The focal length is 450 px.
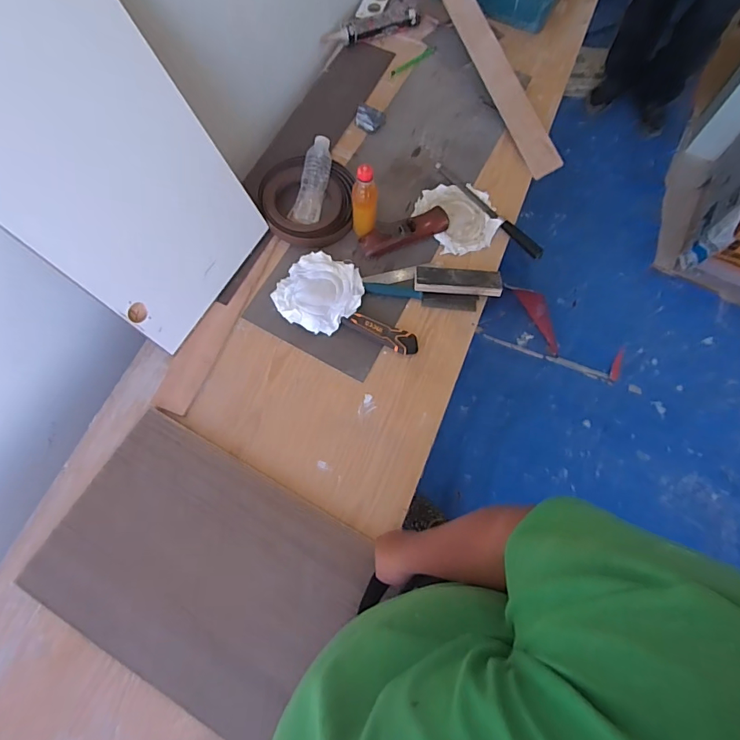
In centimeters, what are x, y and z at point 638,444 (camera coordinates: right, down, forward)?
(84.5, 23.4, 140.9)

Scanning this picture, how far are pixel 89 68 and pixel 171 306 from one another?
0.367 metres

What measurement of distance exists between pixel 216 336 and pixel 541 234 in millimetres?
1343

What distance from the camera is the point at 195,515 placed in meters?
0.771

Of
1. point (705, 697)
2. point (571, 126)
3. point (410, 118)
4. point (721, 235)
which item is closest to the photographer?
point (705, 697)

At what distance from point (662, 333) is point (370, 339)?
1211 millimetres

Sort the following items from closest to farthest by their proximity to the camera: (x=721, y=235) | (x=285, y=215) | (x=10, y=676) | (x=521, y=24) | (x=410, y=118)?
1. (x=10, y=676)
2. (x=285, y=215)
3. (x=410, y=118)
4. (x=521, y=24)
5. (x=721, y=235)

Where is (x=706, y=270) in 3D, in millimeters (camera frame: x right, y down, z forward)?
(1216, -359, 1620)

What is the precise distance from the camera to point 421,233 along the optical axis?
0.961 metres

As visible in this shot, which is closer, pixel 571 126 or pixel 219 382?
pixel 219 382

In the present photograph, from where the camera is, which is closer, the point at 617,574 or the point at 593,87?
the point at 617,574

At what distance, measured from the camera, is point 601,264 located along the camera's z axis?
1663 mm

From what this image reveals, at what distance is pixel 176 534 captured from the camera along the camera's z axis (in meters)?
0.757

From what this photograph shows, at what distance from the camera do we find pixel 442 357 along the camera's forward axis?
884mm

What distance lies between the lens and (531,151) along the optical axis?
1039mm

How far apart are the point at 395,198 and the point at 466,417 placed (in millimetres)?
721

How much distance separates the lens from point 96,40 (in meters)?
0.603

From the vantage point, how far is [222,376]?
862mm

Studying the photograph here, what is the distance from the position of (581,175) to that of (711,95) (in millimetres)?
787

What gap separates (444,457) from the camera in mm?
1396

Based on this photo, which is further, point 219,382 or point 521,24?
point 521,24

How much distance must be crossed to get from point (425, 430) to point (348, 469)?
6.28 inches

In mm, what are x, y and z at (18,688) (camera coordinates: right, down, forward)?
(-540, 490, 689)
